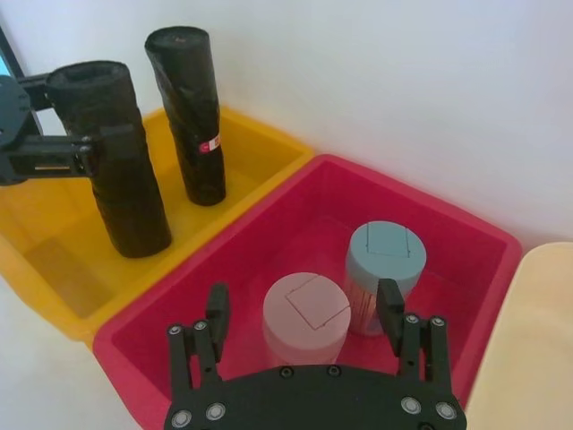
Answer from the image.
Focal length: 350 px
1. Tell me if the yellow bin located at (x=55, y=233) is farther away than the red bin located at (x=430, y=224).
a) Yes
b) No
a
